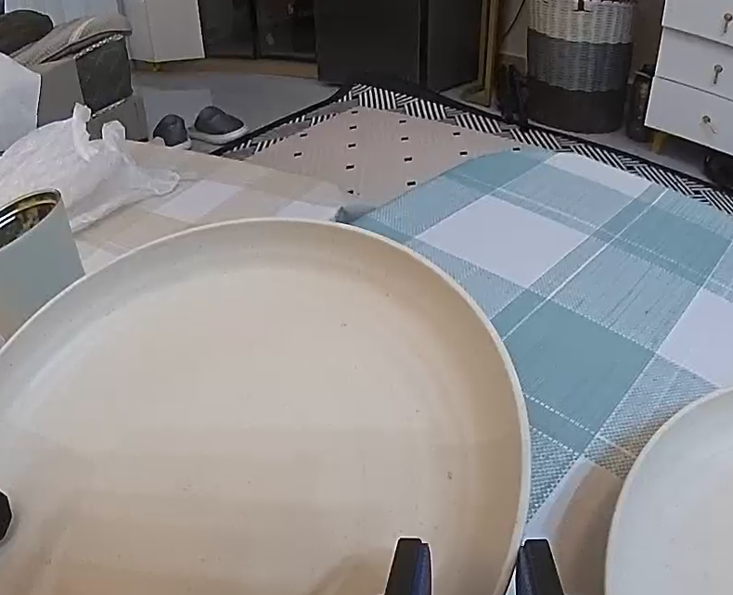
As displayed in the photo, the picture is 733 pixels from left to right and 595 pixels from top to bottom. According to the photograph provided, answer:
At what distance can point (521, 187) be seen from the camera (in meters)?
0.39

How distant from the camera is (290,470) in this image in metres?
0.17

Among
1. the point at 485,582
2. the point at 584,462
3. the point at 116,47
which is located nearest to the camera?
the point at 485,582

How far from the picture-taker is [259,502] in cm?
16.3

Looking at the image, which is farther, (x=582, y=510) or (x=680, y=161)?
(x=680, y=161)

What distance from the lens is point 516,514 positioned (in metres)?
0.12

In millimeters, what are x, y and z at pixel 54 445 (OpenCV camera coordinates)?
(-118, 47, 184)

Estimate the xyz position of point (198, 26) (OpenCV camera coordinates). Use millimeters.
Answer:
(-998, -1572, 2892)

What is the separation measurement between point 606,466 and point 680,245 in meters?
0.19

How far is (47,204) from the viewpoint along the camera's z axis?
1.368 ft

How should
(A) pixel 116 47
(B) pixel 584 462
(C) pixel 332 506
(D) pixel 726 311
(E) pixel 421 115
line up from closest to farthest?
(C) pixel 332 506
(B) pixel 584 462
(D) pixel 726 311
(A) pixel 116 47
(E) pixel 421 115

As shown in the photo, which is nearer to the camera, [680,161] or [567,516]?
[567,516]

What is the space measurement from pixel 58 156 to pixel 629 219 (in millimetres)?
638

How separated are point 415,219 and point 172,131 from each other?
1865mm

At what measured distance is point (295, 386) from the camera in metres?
0.19

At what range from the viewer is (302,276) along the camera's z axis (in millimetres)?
219

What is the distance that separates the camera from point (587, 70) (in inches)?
68.50

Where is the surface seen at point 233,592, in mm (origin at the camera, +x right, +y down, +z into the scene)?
(-41, 81, 143)

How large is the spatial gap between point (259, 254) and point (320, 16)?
7.737 ft

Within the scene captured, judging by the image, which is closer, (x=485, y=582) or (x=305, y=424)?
(x=485, y=582)

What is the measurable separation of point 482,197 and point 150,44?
355.2cm

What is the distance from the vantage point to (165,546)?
156 mm

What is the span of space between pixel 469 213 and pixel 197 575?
0.28 m
